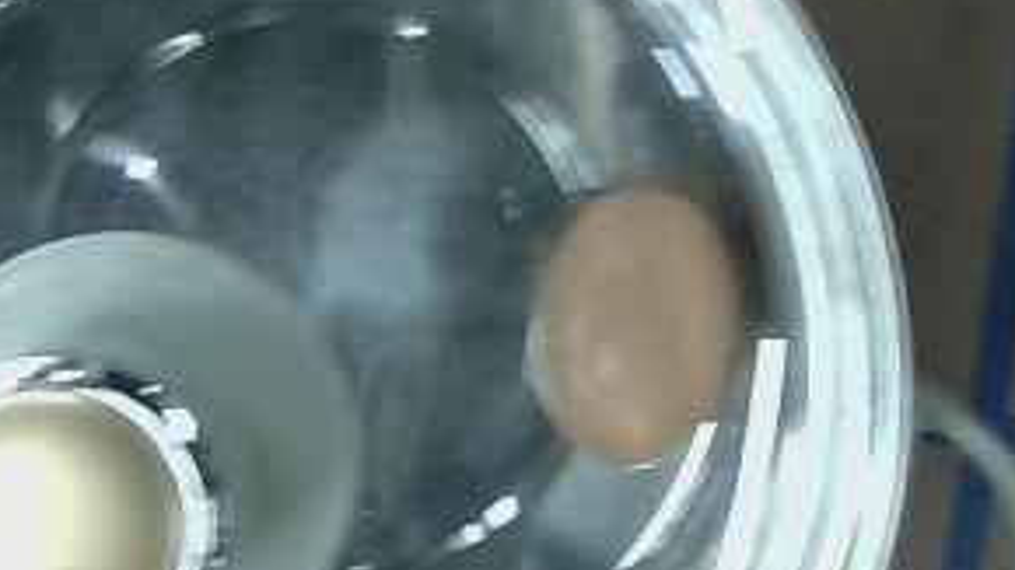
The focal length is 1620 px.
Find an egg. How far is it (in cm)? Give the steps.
Location: (638, 298)
Endpoints: (637, 187), (637, 466)
Apparent size = 466 - 187 = 279 px
True size: about 5.3 cm
Distance = focal length * true size / apparent size = 1620 * 5.3 / 279 = 30.8 cm
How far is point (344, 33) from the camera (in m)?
0.331
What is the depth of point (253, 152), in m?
0.336
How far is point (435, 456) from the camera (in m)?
0.346
